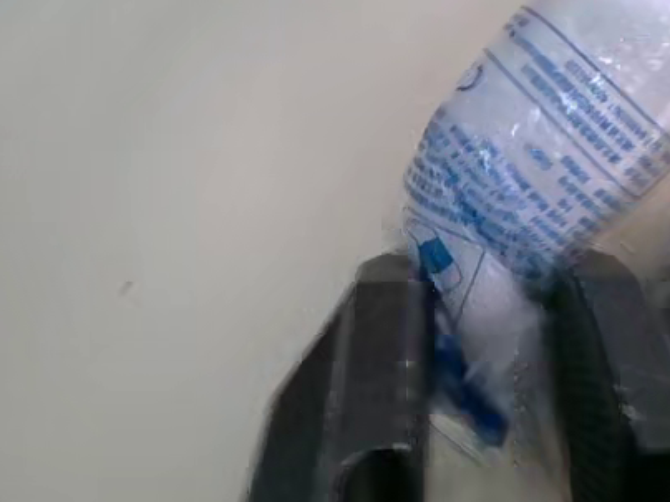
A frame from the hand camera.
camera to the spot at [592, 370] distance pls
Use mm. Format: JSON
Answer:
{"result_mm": 64}
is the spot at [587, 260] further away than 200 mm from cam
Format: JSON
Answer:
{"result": false}
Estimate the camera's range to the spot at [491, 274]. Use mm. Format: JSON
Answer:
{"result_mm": 81}
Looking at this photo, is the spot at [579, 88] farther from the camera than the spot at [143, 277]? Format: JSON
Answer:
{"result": false}
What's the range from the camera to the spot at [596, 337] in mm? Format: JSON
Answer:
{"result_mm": 66}
